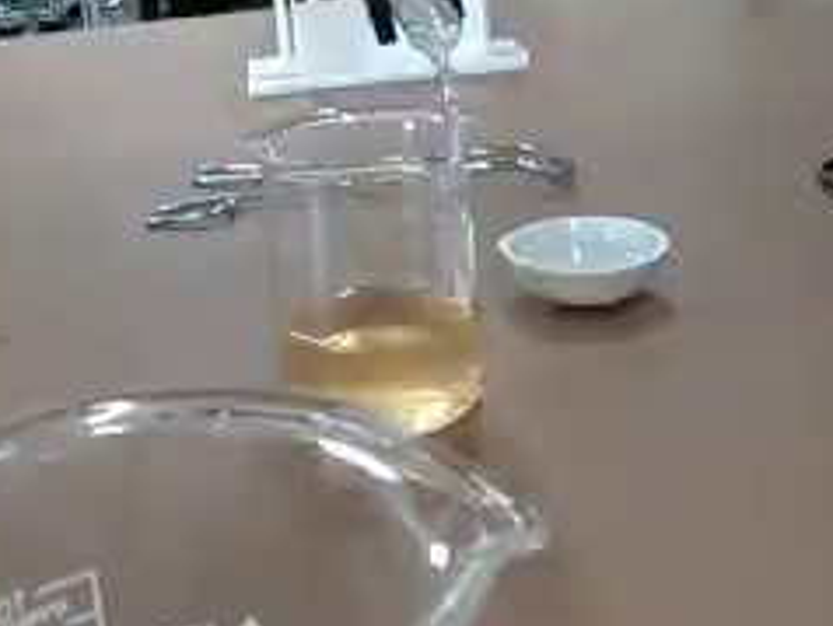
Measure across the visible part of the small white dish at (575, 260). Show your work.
True size ≈ 6.0 cm
Opposite edges: (509, 262), (663, 262)
Size in pixels = 663 − 509 = 154 px
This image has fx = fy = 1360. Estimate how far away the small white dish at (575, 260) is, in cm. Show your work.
Distance from the camera = focal length × true size ÷ size in pixels = 1360 × 6.0 ÷ 154 = 53.0 cm
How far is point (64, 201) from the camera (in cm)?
81.5
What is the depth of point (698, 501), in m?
0.399
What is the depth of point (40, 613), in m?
0.155
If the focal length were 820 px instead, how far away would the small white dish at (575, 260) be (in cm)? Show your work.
Distance from the camera = focal length × true size ÷ size in pixels = 820 × 6.0 ÷ 154 = 31.9 cm
